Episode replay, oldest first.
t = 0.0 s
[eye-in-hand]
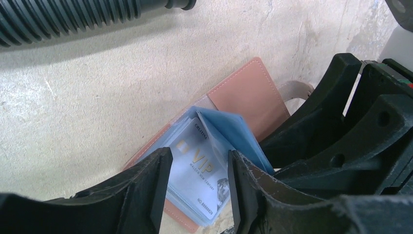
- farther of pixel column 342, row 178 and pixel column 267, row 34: Pixel column 267, row 34
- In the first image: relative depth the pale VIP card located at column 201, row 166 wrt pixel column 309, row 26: -3.6 centimeters
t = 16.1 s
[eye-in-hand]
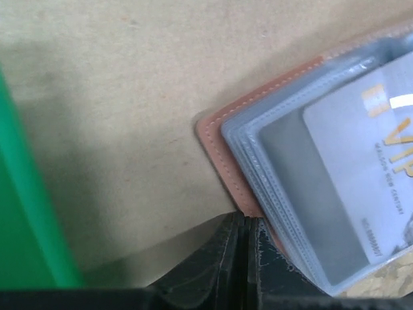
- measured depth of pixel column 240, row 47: 13.0 centimeters
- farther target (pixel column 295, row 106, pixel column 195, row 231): Pixel column 195, row 231
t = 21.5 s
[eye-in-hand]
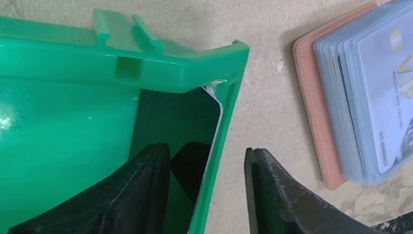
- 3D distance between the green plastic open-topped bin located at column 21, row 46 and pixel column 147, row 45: 4.9 centimeters
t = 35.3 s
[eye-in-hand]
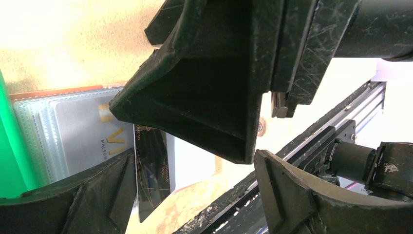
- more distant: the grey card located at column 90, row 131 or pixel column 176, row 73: The grey card located at column 90, row 131
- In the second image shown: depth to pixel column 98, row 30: 11.8 centimeters
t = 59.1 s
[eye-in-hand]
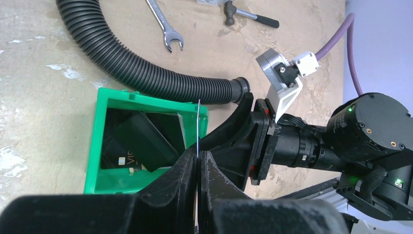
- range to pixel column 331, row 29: 68.6 centimeters
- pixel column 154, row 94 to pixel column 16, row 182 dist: 19.2 centimeters
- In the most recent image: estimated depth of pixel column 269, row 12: 49.8 centimeters
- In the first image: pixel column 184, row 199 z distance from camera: 20.5 centimeters
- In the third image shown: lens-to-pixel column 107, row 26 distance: 16.0 centimeters
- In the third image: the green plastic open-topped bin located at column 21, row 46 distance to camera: 10.1 centimeters
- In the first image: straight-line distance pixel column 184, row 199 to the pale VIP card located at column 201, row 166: 3.7 centimeters
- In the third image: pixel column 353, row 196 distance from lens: 26.4 centimeters
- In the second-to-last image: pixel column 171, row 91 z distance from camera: 9.3 centimeters
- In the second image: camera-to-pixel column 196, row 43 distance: 12.6 centimeters
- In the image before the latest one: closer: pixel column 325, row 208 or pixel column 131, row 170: Pixel column 325, row 208
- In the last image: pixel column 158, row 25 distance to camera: 33.6 centimeters
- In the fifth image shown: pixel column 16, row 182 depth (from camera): 24.1 centimeters
